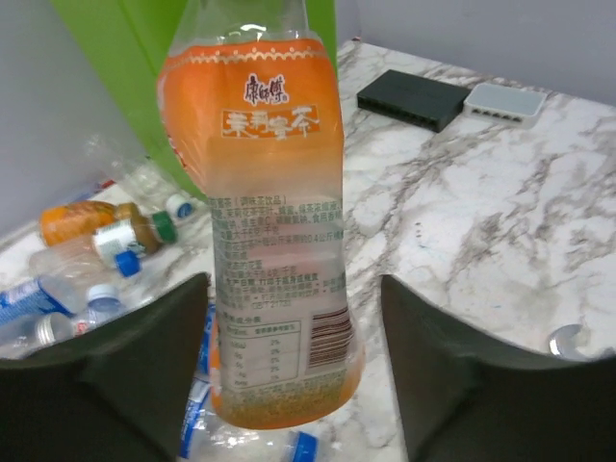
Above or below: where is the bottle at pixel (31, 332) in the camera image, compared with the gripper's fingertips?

Below

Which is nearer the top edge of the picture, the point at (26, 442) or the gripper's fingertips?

The gripper's fingertips

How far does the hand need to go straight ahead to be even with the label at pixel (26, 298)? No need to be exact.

Approximately 0.12 m

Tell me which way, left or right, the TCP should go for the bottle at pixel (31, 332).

Left

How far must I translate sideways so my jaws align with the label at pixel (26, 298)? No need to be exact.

Left 0.30 m

